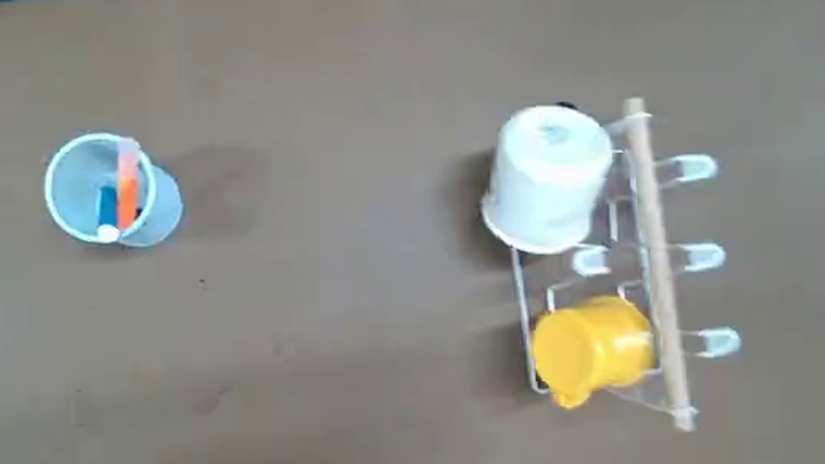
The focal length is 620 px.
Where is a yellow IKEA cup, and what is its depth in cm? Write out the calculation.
Location: (595, 344)
Endpoints: (577, 307), (608, 385)
Size in the image = √((608 − 577)² + (385 − 307)²) = 84 px
Real size ≈ 6.5 cm
Depth = focal length × real size / size in the image = 620 × 6.5 / 84 = 48.0 cm
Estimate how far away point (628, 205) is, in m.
0.623
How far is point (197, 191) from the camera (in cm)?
60.6
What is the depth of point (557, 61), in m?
0.624
